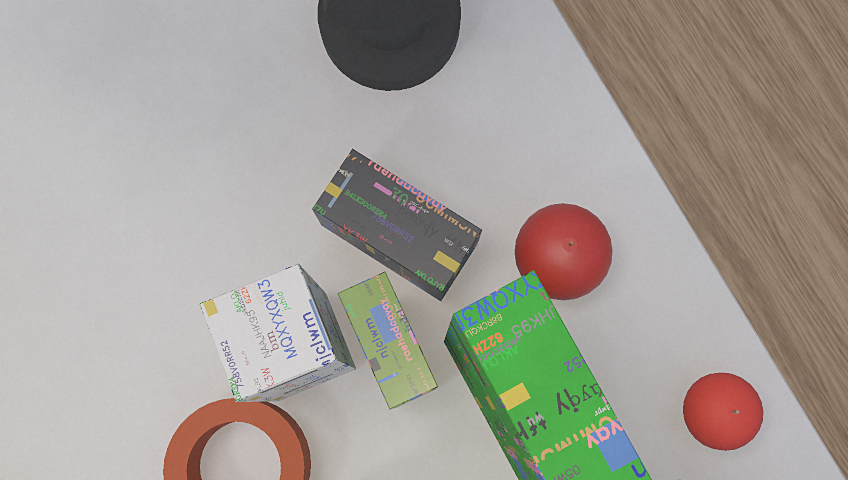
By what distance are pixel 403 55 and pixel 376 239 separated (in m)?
0.177

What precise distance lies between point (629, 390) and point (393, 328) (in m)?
0.268

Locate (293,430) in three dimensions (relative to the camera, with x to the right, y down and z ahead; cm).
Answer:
(-10.6, 15.5, 79.2)

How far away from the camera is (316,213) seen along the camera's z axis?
2.629 ft

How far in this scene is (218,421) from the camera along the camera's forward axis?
79.4cm

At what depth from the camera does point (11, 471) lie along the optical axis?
0.834m

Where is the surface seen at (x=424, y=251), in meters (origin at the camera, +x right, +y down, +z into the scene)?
(0.000, 0.009, 0.786)

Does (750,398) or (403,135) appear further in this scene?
(403,135)

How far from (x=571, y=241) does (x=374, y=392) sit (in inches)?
8.55

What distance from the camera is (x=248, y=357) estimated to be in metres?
0.657

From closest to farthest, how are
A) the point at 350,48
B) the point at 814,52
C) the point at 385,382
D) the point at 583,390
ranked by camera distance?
the point at 583,390
the point at 385,382
the point at 350,48
the point at 814,52

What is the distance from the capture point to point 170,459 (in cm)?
78.9

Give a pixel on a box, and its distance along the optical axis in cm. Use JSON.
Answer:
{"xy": [277, 336], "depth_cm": 65.9}

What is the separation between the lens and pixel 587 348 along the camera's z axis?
2.791ft

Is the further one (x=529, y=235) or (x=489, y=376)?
(x=529, y=235)

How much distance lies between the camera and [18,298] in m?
0.858

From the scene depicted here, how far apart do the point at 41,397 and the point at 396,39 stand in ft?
1.427

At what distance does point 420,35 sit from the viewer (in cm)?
85.5
